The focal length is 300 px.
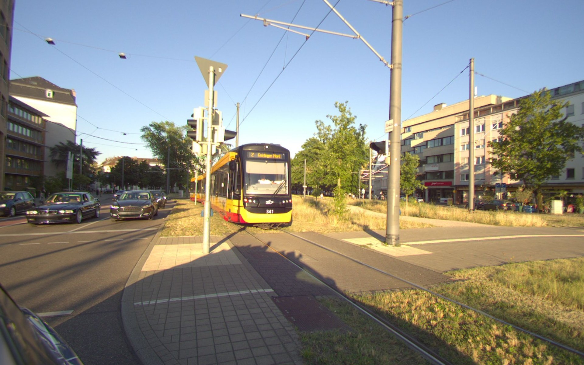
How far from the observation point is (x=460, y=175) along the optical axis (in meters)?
60.7

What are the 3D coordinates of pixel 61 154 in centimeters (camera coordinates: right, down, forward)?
(-4701, -546, 6311)

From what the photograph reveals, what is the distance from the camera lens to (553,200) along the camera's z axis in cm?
3927

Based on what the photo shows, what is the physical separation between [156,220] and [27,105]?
238 ft

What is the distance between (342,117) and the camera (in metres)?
14.3

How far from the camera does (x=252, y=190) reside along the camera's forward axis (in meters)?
11.5

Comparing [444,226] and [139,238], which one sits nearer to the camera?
[139,238]

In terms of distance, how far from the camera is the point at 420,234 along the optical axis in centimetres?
1095

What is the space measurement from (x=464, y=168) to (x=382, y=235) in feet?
192

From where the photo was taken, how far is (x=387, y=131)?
9.01 meters

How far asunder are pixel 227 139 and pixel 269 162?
465 cm

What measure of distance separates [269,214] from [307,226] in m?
3.03

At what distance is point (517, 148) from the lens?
36.5m

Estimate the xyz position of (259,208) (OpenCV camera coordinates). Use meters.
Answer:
(-1.06, 1.00, 11.50)

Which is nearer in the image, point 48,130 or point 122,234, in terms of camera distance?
point 122,234

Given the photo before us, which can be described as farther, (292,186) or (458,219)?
(458,219)

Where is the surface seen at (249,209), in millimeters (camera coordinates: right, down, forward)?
(-1368, 981, 11027)

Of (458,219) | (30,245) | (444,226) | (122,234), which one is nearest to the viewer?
(30,245)

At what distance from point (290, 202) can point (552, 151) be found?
1707 inches

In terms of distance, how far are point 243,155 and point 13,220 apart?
13400mm

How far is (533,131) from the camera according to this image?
128 ft

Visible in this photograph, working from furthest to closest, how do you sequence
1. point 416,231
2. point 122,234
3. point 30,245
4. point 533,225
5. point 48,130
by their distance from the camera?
1. point 48,130
2. point 533,225
3. point 416,231
4. point 122,234
5. point 30,245

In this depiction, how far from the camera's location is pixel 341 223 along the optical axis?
13393 millimetres
